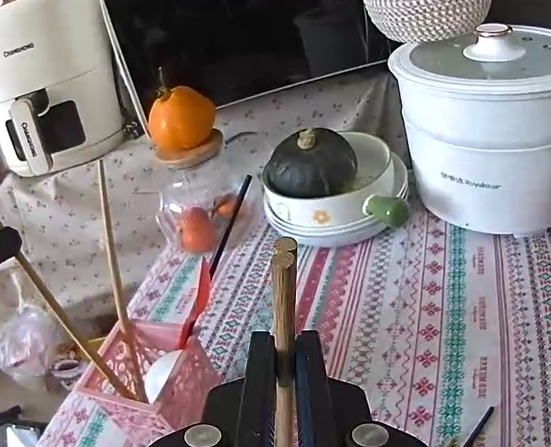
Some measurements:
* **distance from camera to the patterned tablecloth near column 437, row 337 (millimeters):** 386
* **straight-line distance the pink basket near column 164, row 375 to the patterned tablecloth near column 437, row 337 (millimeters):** 246
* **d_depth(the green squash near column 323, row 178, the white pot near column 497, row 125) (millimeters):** 114
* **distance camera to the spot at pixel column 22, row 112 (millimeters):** 583
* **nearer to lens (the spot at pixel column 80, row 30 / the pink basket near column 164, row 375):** pink basket near column 164, row 375
